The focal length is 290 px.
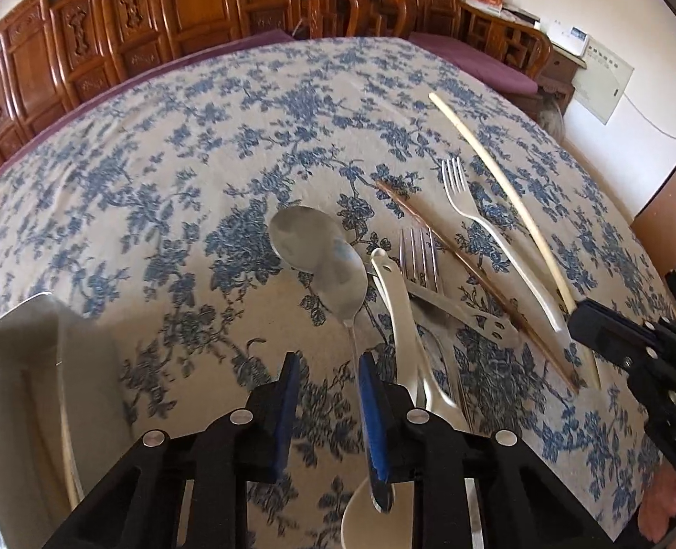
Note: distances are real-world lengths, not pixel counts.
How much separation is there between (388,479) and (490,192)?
0.23 m

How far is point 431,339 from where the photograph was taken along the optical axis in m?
0.15

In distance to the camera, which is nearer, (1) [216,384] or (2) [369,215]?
(1) [216,384]

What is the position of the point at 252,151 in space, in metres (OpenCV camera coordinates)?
(-0.073, -0.106, 0.230)

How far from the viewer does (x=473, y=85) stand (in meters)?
0.36

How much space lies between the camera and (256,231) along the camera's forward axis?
18.6 cm

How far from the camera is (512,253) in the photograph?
0.593 feet

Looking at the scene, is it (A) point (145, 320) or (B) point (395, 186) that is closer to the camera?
(A) point (145, 320)

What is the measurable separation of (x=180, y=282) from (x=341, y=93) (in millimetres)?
273

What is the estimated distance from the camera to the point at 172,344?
144mm

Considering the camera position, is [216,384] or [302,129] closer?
[216,384]

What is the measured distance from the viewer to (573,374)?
143mm

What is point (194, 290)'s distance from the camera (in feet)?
0.53

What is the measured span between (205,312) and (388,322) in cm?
10.4

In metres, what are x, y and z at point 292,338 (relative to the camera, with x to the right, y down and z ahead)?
(-0.024, 0.034, 0.151)

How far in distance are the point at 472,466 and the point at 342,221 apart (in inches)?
6.35

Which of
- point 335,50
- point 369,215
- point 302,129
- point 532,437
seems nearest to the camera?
point 532,437

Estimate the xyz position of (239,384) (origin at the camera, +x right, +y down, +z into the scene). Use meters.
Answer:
(-0.050, 0.056, 0.137)

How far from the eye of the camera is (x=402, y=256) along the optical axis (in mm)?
181

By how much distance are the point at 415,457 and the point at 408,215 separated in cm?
16.5

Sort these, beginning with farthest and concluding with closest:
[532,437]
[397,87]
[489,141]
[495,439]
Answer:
[397,87] → [489,141] → [532,437] → [495,439]

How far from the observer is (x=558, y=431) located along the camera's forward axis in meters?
0.12

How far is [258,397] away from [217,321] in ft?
0.26
